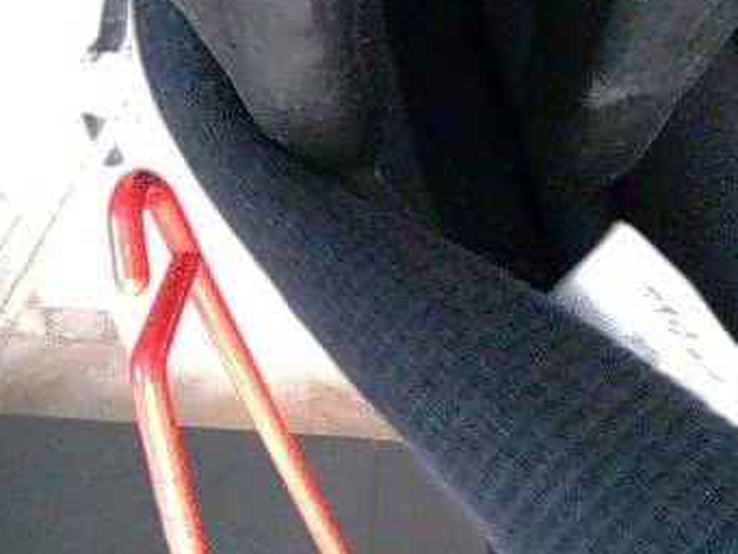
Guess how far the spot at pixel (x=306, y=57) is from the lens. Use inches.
2.8 in.
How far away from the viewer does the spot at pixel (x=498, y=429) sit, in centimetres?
6.7 cm.
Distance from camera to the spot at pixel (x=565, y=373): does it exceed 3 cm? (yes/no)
Yes.
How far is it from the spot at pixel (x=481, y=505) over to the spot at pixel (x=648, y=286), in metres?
0.027 m.
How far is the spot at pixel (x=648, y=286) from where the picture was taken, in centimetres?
8.0 cm.
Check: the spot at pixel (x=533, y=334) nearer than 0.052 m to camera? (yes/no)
No.
